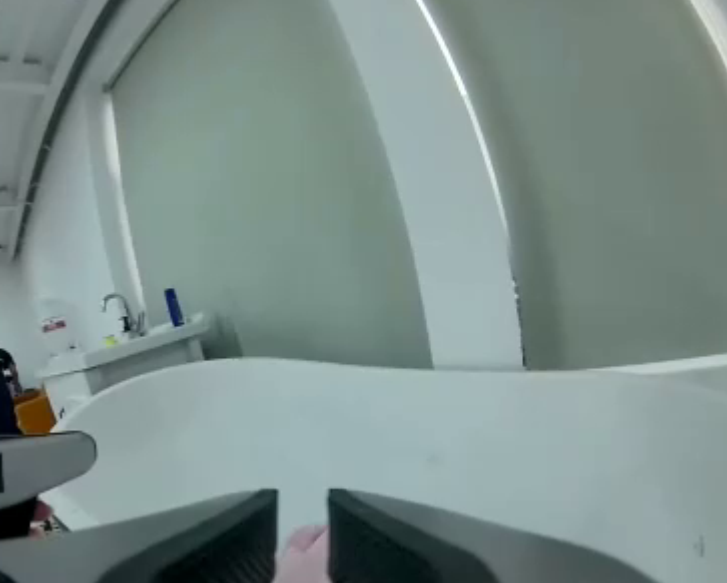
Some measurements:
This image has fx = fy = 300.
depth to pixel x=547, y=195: 72.7 centimeters
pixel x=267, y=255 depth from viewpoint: 108.5 centimeters
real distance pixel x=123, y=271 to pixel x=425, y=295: 168.4 centimeters
